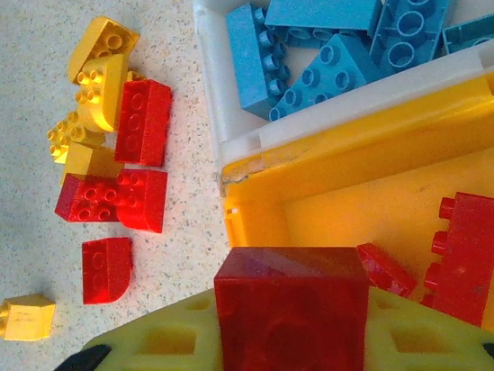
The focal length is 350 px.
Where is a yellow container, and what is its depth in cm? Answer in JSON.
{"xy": [371, 178], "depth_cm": 18.9}
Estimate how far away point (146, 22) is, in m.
0.305
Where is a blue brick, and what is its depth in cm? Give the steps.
Pixel: (261, 70)
Edge pixels: (250, 5), (269, 111)
Size in the image = sqrt((269 - 250)^2 + (111 - 5)^2) = 108 px
Real size: about 6.4 cm
Depth = focal length * real size / size in the image = 350 * 6.4 / 108 = 20.7 cm
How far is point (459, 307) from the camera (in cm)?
14.5
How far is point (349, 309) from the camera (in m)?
0.063
